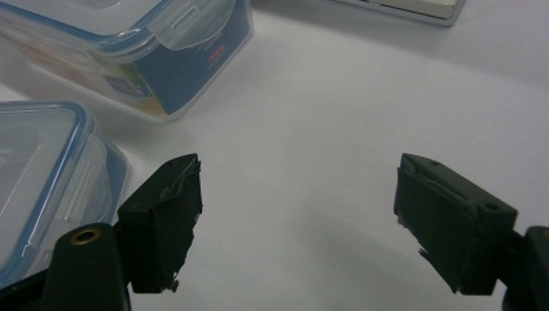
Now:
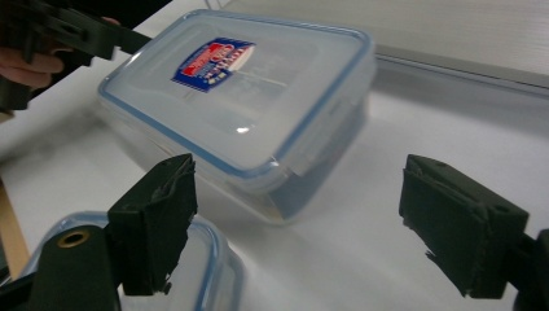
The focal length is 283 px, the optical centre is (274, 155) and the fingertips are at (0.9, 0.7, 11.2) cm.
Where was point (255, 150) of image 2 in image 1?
[118, 21]
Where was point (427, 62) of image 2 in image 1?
out of view
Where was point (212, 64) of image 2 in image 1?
out of view
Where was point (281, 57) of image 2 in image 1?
out of view
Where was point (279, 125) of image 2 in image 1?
[145, 0]
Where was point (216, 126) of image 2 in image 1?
[81, 5]
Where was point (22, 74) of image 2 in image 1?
out of view
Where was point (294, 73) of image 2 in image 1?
out of view
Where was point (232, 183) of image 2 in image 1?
[94, 51]
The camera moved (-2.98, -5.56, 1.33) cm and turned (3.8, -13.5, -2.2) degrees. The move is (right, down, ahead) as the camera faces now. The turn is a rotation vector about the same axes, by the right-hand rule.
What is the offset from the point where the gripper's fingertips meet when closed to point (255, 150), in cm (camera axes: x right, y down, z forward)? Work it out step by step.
In image 1: (118, 21)
Lens distortion: small
With the camera's turn undone = (118, 21) rotated by (-3.8, 13.5, 2.2) degrees = (203, 50)
Disparity in y = 50 − 150 = -100 px
Pixels from centre = 50 − 155 = -105 px
Depth = (focal length × move down − pixels from centre × move ahead) / disparity = (283 × (-5.56) − (-105) × 1.33) / (-100) = (-1573.48 − (-139.65)) / (-100) = -1433.83 / (-100) = 14.3 cm
Right of the camera = (x − centre x) × depth / focal length = (255 − 274) × 14.3 / 283 = -1.0 cm
Down from the camera = (y − centre y) × depth / focal length = (150 − 155) × 14.3 / 283 = -0.3 cm
From the fingertips = (right, down, depth) − fingertips = (-1.0, -0.3, 14.3) − (0.9, 0.7, 11.2) = (-1.9, -1.0, 3.1) cm
Would closing now pinch that exact spot? no
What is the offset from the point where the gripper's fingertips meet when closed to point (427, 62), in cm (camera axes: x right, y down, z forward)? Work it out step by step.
In image 1: out of view, so can't triangulate
Estimated depth ≈ 22.2 cm
Right of the camera ≈ 12.2 cm
Down from the camera ≈ -7.3 cm
From the fingertips = (right, down, depth) − fingertips = (12.2, -7.3, 22.2) − (0.9, 0.7, 11.2) = (11.3, -8.0, 11.0) cm
Would closing now pinch that exact spot? no
